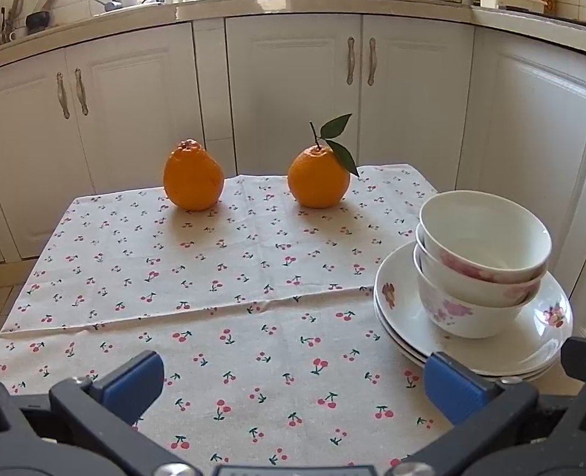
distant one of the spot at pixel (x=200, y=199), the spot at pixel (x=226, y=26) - the spot at pixel (x=226, y=26)
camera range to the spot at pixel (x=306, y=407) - 284 mm
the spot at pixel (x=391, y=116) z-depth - 1196 mm
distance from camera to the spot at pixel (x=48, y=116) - 1012 mm
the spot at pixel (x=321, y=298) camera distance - 388 mm
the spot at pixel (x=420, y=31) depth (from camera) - 1053 mm
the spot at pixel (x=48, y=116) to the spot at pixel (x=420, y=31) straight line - 1125 mm
